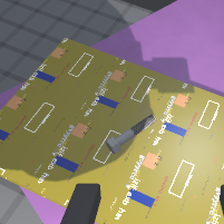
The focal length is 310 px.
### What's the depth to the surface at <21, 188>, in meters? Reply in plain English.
The surface at <21, 188> lies at roughly 0.26 meters from the camera.

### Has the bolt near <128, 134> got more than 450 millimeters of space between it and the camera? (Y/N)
N

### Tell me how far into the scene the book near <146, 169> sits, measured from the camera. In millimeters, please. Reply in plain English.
Looking through the camera, the book near <146, 169> is about 248 millimeters away.

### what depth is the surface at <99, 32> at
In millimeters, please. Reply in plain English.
The camera is separated from the surface at <99, 32> by 351 millimeters.

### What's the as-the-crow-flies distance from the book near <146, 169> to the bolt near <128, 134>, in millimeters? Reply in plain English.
The distance of the book near <146, 169> from the bolt near <128, 134> is about 32 millimeters.

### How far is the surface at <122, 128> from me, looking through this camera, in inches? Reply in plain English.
Relative to the camera, the surface at <122, 128> sits at a depth of 11 inches.

